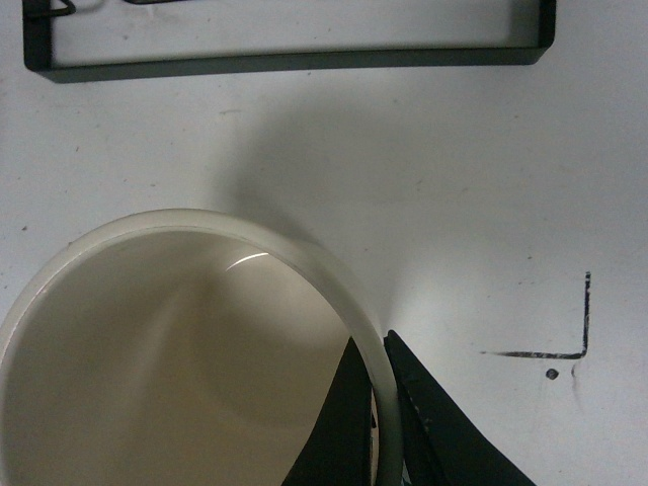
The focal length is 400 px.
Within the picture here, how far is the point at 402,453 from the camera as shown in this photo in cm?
7.8

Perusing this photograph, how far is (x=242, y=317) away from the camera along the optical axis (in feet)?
0.528

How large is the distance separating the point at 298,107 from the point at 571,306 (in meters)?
0.141

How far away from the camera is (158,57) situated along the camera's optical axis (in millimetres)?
182

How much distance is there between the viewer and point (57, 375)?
0.327ft

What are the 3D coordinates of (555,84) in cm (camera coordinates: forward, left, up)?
(16.2, -9.4, 6.6)

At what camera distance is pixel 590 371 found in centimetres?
16.2

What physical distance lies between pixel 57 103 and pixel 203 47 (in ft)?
0.256

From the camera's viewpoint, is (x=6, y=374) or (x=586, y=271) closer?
(x=6, y=374)

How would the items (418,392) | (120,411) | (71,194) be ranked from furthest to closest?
(71,194), (120,411), (418,392)

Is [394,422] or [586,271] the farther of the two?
[586,271]

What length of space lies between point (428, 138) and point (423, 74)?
27mm

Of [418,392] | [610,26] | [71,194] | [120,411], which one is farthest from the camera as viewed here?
[71,194]

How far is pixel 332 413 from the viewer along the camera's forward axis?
7.1cm

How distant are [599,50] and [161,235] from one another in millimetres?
179

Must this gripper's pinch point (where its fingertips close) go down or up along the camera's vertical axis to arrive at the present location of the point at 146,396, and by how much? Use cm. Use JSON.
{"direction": "down", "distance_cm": 2.7}

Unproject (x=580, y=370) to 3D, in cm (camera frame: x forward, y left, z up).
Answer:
(16.2, -10.4, -5.0)

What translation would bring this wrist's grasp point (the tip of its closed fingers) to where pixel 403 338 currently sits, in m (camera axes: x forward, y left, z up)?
(0.071, -0.026, -0.016)

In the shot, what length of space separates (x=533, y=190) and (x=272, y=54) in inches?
4.81

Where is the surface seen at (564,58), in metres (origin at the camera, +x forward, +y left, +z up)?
(0.161, -0.097, 0.077)

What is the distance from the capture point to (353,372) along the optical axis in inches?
3.18

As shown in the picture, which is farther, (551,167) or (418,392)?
(551,167)

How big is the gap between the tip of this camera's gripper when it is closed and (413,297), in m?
0.076

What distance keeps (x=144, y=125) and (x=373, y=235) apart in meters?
0.117

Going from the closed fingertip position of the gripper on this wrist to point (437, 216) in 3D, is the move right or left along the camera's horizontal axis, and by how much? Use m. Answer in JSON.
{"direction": "right", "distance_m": 0.040}

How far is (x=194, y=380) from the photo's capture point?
0.153 metres

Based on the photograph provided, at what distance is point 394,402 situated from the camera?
79 millimetres
